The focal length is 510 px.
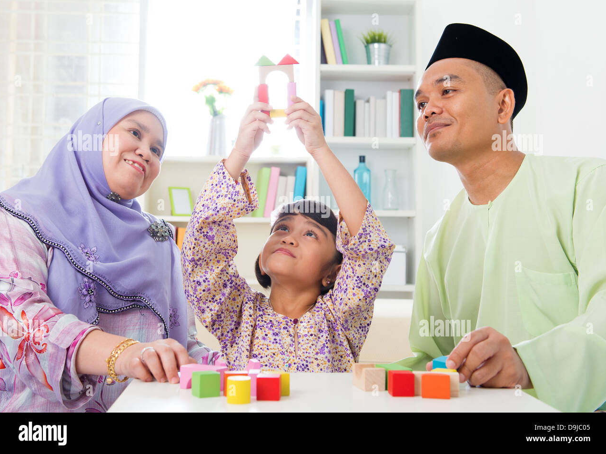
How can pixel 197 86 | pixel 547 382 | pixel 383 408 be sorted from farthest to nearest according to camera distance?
pixel 197 86 > pixel 547 382 > pixel 383 408

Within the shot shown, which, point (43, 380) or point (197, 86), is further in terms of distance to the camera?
point (197, 86)

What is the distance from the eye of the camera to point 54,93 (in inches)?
136

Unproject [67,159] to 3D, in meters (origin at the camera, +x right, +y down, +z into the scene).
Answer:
(-0.67, -0.19, 1.46)

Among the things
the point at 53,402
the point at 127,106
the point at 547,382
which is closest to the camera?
the point at 547,382

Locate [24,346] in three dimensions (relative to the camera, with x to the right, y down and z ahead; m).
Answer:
(-0.60, 0.26, 1.10)

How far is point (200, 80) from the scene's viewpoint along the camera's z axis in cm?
351

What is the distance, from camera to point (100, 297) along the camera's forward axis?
1.35m

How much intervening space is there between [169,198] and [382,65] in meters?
1.62

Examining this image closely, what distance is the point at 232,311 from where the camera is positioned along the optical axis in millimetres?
1353

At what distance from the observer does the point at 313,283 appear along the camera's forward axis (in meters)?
1.41

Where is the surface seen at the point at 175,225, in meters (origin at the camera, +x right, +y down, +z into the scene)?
(-0.85, -0.01, 3.40)

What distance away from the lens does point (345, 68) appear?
323 cm

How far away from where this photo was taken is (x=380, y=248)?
1.21m

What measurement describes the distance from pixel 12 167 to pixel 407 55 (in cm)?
277

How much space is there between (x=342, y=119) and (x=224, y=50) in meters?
1.06

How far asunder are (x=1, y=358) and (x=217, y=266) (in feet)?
1.91

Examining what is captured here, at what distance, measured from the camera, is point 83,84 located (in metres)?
3.47

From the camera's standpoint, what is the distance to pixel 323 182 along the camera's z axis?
332 centimetres

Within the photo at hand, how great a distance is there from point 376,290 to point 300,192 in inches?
81.8

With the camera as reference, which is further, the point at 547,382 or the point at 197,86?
the point at 197,86

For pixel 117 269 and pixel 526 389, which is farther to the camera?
pixel 117 269

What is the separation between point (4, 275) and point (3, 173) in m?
2.67
